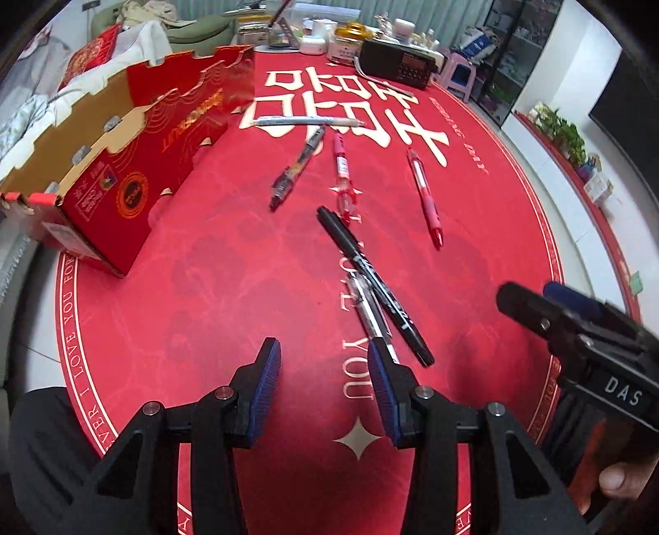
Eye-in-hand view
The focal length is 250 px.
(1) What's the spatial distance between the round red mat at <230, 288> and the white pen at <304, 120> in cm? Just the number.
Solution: 21.7
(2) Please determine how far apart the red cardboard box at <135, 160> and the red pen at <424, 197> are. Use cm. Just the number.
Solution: 24.2
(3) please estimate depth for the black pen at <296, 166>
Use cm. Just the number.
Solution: 21.1
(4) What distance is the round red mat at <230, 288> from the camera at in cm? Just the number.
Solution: 16.0
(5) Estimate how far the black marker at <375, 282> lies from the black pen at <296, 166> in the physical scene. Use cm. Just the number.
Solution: 12.7
